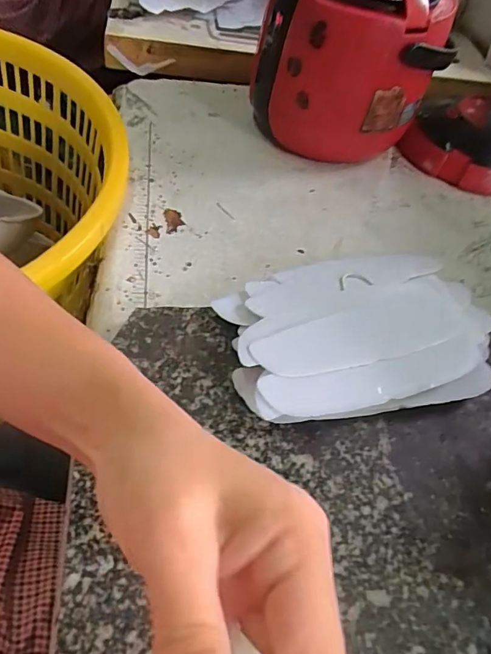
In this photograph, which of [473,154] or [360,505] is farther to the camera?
[473,154]

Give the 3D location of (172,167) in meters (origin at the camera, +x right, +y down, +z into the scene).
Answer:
(-0.077, -0.168, 0.505)

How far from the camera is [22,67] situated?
55.1 cm

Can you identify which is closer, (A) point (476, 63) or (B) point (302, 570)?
(B) point (302, 570)

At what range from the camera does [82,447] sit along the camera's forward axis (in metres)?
0.180

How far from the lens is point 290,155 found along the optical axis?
0.548m

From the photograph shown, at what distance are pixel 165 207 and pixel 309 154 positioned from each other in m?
0.183

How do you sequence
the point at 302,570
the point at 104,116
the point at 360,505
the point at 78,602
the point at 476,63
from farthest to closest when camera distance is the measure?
the point at 476,63
the point at 104,116
the point at 360,505
the point at 78,602
the point at 302,570

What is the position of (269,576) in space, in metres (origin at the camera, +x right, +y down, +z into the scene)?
(0.006, 0.068, 0.136)

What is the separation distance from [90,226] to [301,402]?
0.734ft

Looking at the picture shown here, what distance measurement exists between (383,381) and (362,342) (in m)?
0.030

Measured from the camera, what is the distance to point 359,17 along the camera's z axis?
0.441 meters

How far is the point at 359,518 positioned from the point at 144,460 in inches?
7.82

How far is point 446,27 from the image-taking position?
0.465 metres

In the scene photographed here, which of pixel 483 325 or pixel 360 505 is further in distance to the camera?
pixel 483 325

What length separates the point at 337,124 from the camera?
0.503 meters

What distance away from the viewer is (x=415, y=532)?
30.6cm

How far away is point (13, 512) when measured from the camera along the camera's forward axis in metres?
0.378

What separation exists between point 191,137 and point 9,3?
710mm

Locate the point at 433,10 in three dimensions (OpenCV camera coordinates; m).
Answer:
(0.171, -0.290, 0.453)

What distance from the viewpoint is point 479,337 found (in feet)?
1.230

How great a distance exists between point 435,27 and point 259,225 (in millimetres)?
238

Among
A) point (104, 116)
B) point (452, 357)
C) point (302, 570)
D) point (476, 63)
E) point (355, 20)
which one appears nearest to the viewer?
point (302, 570)
